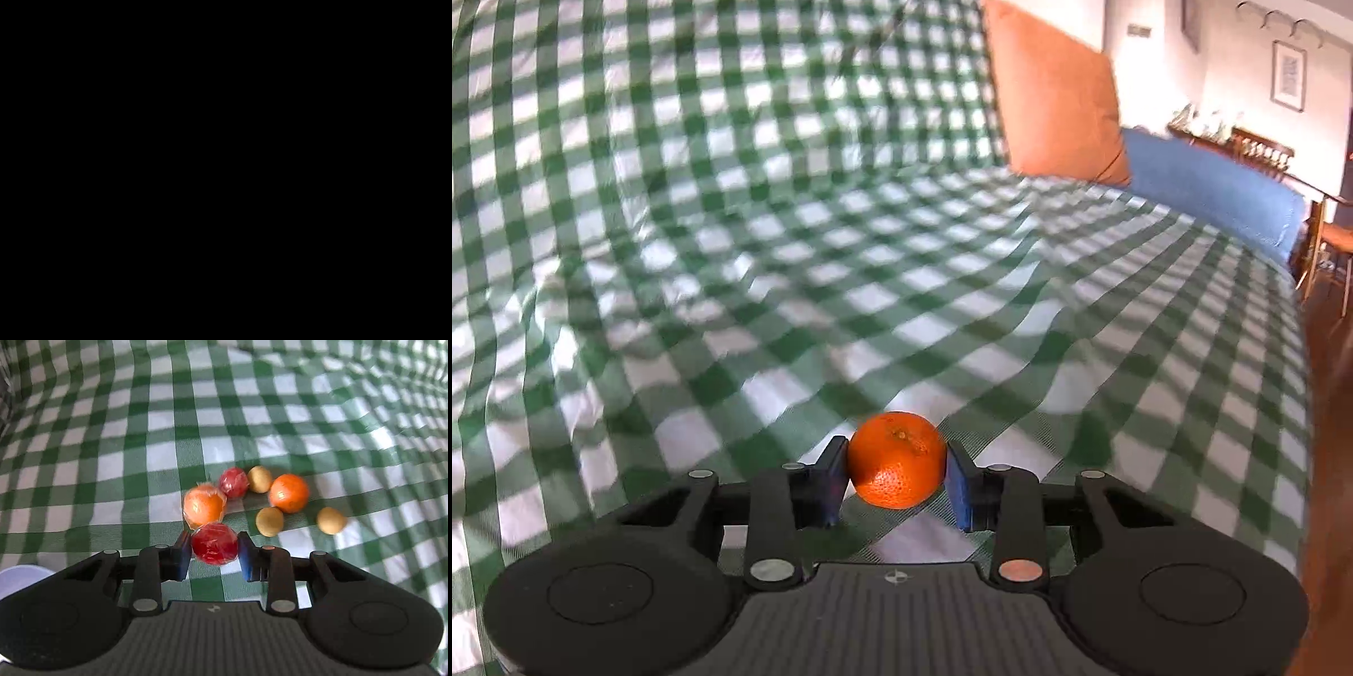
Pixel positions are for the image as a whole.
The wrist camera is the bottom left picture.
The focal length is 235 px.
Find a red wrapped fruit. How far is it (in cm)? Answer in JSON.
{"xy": [214, 543], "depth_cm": 12.8}
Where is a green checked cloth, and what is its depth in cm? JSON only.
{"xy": [191, 395], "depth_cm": 30.2}
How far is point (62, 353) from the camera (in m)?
0.299
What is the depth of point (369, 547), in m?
0.202
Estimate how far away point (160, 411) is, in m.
0.283
